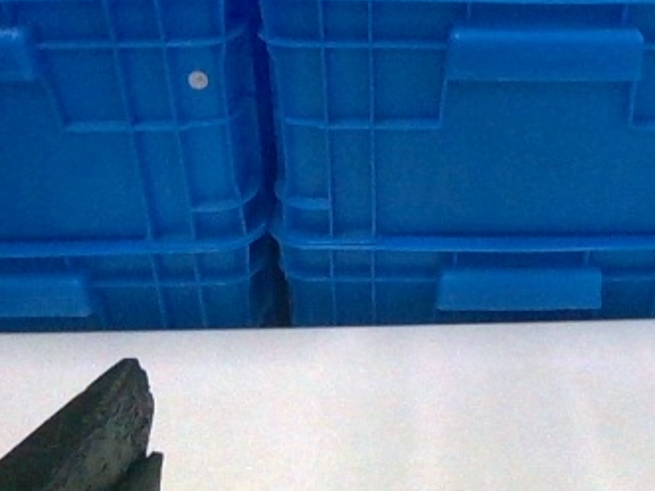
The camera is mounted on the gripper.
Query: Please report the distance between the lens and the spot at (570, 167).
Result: Around 0.461 m.
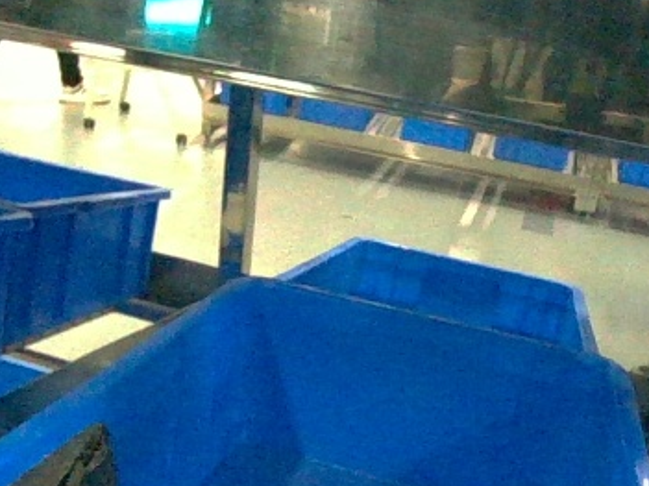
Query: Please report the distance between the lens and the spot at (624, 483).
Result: Around 0.434 m.
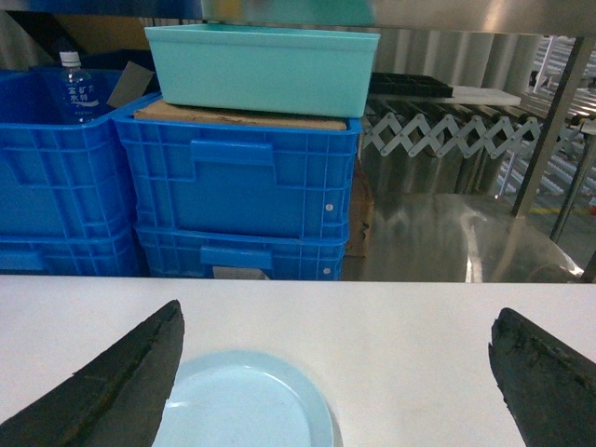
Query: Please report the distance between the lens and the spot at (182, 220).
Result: Around 0.535 m.
